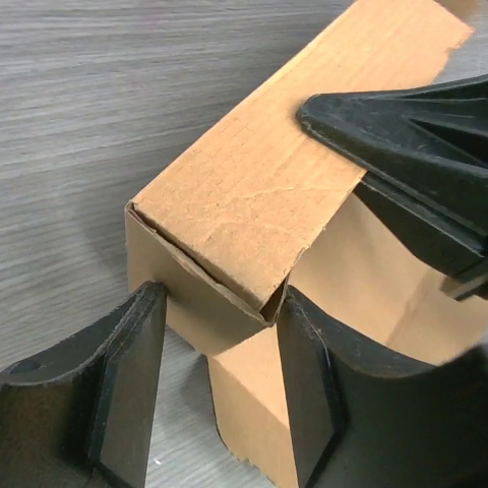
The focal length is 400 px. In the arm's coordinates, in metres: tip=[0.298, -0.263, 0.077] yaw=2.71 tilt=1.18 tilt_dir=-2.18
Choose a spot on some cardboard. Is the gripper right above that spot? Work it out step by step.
Cardboard: pixel (221, 229)
Spot straight below the gripper: (220, 295)
Error right in the picture ≈ -0.014 m
Error up in the picture ≈ 0.013 m
Picture right, in the arm's axes = (cos(yaw), sin(yaw)) = (cos(2.71), sin(2.71)) = (-0.908, 0.418)
Picture up, in the arm's axes = (-sin(yaw), cos(yaw)) = (-0.418, -0.908)
Move = error right · picture right + error up · picture up = -0.014 · (-0.908, 0.418) + 0.013 · (-0.418, -0.908) = (0.007, -0.018) m
New position = tip + move = (0.298, -0.263) + (0.007, -0.018) = (0.305, -0.281) m
Length of the move = √(0.007² + (-0.018)²) = 0.019 m
Lined up (within 0.02 m)? 0.019 < 0.02, so yes
